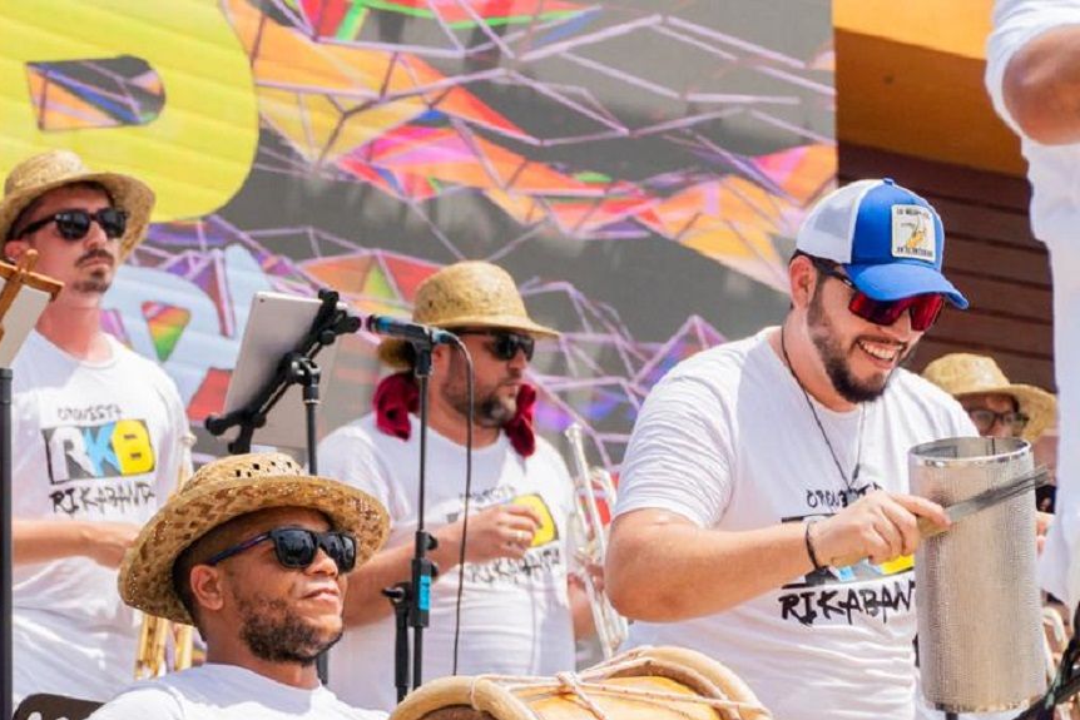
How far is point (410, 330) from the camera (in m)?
6.656
